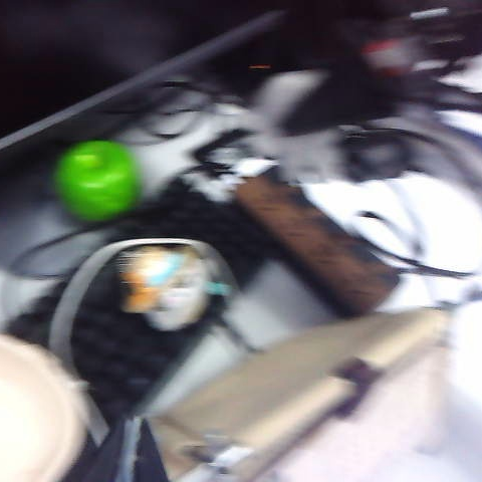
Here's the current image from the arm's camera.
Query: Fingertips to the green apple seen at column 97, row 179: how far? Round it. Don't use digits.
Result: Thirty-six centimetres
